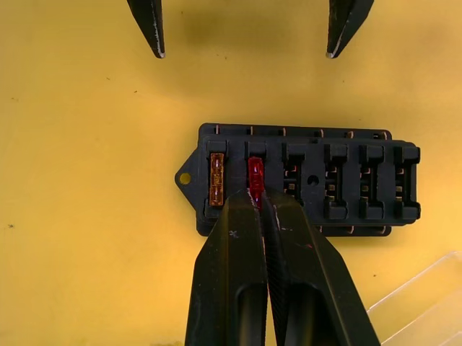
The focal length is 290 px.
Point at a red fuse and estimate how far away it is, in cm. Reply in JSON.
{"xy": [256, 174], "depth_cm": 10.4}
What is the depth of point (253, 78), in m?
0.133
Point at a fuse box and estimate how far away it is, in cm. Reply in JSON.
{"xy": [307, 182], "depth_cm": 10.8}
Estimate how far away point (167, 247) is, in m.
0.126
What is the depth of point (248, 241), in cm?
6.5
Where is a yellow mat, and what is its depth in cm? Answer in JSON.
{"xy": [87, 144], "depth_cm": 12.5}
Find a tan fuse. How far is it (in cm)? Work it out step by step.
Location: (217, 179)
Edge pixels: (216, 153), (216, 206)
Span in the image = 206 − 153 = 53 px
Physical span ≈ 1.9 cm
Distance = focal length × physical span / span in the image = 290 × 1.9 / 53 = 10.4 cm
